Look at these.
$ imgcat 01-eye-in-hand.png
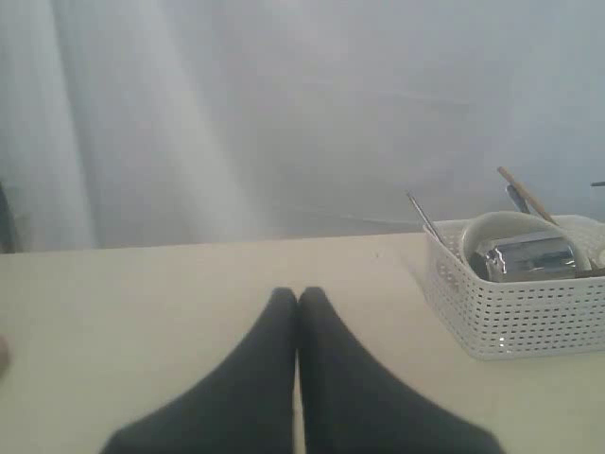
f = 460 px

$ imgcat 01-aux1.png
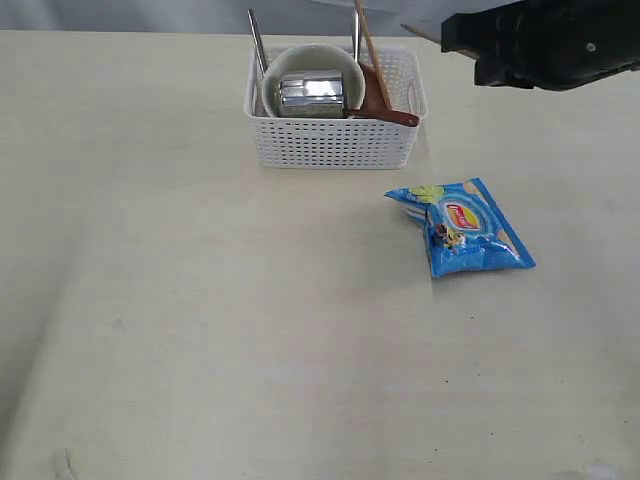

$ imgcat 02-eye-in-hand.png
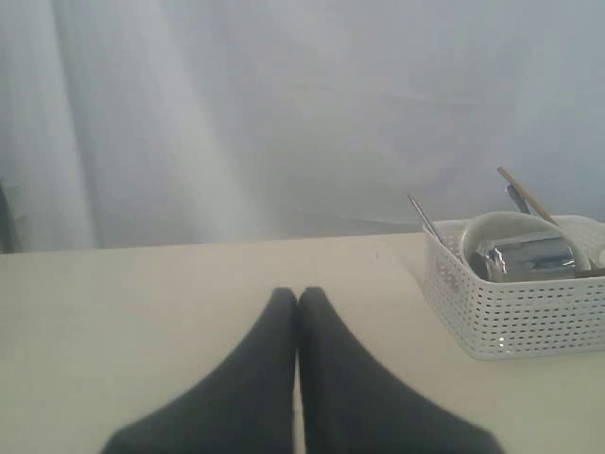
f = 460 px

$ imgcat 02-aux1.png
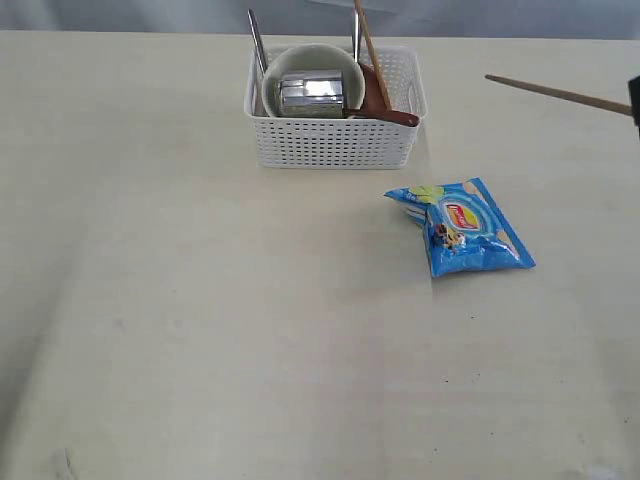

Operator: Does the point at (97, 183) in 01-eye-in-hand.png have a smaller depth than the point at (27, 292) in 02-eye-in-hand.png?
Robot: Nope.
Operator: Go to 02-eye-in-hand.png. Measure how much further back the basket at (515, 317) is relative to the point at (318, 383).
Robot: 36.1cm.
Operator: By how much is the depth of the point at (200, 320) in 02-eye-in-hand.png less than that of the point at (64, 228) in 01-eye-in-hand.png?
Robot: 25.9cm.
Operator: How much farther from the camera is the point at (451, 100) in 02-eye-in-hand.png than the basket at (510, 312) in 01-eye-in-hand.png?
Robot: 38.0cm.
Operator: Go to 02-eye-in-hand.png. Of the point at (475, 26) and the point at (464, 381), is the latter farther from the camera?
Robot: Nope.
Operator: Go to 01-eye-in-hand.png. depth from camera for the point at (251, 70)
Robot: 73.4cm.
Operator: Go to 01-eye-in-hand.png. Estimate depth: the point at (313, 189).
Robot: 86.6cm.
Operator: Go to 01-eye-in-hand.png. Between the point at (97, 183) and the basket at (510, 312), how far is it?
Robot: 63.3cm.
